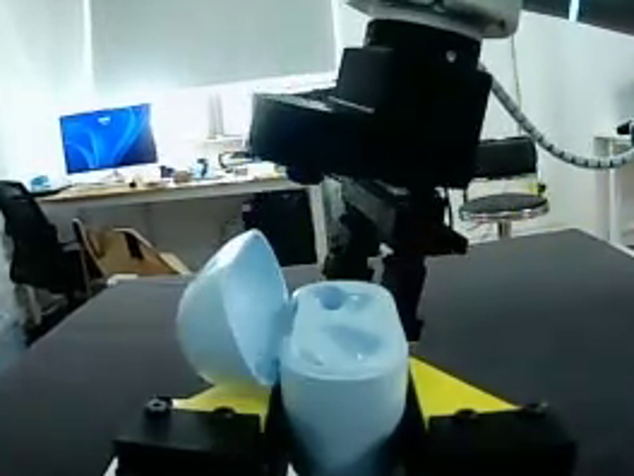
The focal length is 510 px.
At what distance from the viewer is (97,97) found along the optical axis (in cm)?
284.2

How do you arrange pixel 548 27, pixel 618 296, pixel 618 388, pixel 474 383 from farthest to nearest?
pixel 548 27 → pixel 618 296 → pixel 474 383 → pixel 618 388

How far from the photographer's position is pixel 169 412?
3.71 inches

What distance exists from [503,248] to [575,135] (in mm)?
2406

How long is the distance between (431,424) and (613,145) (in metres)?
2.838

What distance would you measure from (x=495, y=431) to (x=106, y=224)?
2.928 metres

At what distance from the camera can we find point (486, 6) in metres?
0.203

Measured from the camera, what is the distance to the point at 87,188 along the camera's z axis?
2.455 m

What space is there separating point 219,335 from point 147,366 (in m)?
0.354

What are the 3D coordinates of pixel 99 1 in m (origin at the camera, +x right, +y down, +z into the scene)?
(-1.393, -1.437, 2.715)

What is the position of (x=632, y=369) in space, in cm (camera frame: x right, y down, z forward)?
(22.0, 10.0, 30.1)

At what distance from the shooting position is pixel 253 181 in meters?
2.187

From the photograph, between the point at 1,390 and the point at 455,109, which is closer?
the point at 455,109

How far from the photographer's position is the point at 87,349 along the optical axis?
1.512ft

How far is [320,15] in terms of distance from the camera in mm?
2676

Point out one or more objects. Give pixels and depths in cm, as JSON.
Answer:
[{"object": "pale blue plastic earbud case", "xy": [339, 383], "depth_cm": 9.7}]

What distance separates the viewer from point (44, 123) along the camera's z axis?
2.771 metres

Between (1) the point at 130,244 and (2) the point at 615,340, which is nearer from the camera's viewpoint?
(2) the point at 615,340
